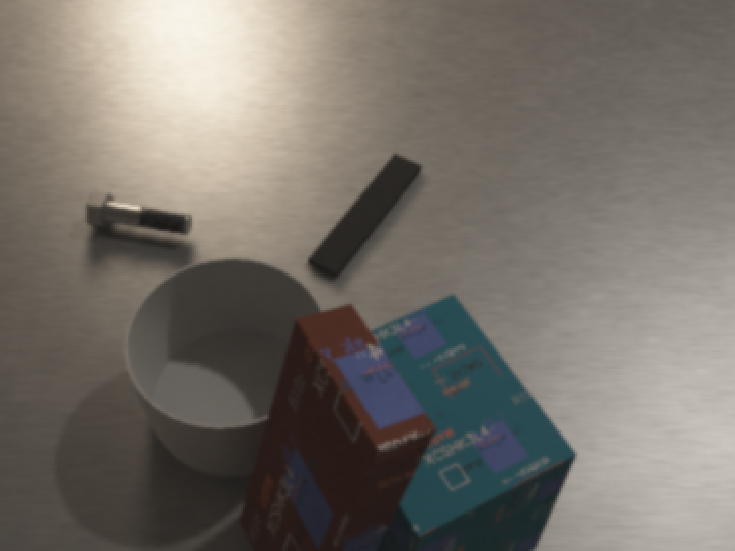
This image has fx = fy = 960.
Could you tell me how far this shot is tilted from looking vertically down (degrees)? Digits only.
38

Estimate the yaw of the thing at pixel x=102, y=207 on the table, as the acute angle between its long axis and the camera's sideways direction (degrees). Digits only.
11

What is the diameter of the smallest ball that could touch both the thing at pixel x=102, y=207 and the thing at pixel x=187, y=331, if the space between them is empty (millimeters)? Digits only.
82

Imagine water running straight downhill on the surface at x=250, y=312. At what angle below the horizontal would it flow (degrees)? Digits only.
82

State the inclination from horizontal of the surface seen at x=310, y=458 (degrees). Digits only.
77

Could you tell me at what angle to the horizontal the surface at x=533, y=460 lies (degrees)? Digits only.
1

